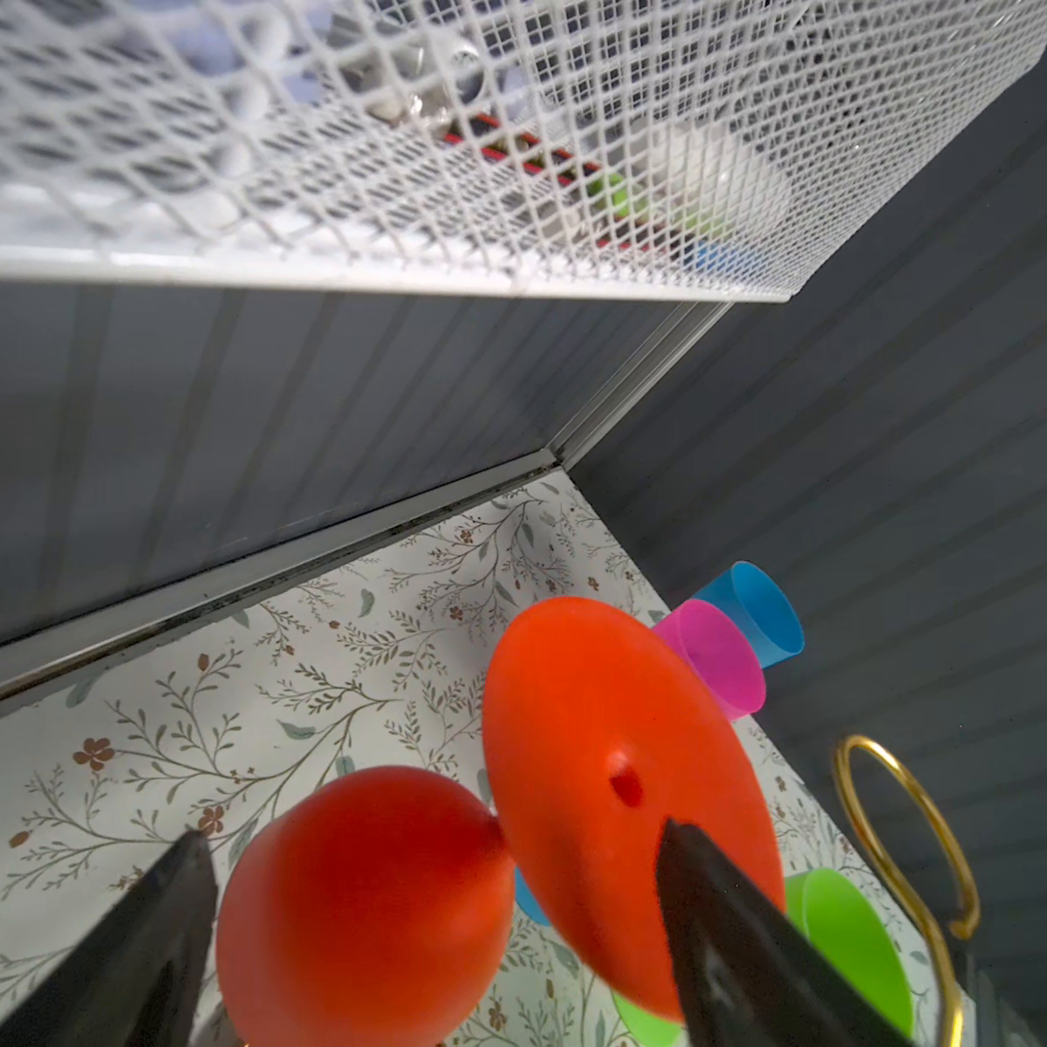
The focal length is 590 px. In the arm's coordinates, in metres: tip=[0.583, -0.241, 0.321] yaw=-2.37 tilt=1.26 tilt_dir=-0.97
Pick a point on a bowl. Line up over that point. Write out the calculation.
Bowl: at (369, 906)
Where the gripper would land: (273, 954)
Offset right in the picture: about 0.015 m
Offset up in the picture: about 0.007 m
Picture right, in the arm's axes = (cos(yaw), sin(yaw)) = (cos(-2.37), sin(-2.37)) = (-0.717, -0.697)
Picture up, in the arm's axes = (-sin(yaw), cos(yaw)) = (0.697, -0.717)
Move = offset right * picture right + offset up * picture up = 0.015 * (-0.717, -0.697) + 0.007 * (0.697, -0.717) = (-0.006, -0.015) m
Target = tip + move = (0.583, -0.241) + (-0.006, -0.015) = (0.577, -0.256) m
Length of the move = sqrt((-0.006)^2 + (-0.015)^2) = 0.016 m
Lined up to begin with (within 0.02 m)? 0.016 < 0.02, so yes
